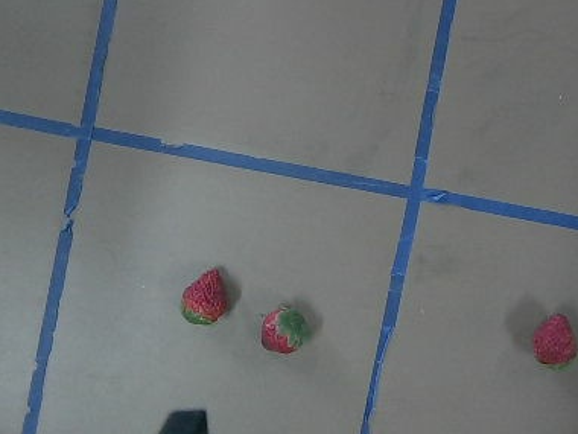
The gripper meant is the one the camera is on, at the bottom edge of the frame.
**Question:** Give me the fingertip distance to the strawberry located at (203, 302). Answer in centimetres. Leave out the unit.
**Answer:** 36.4

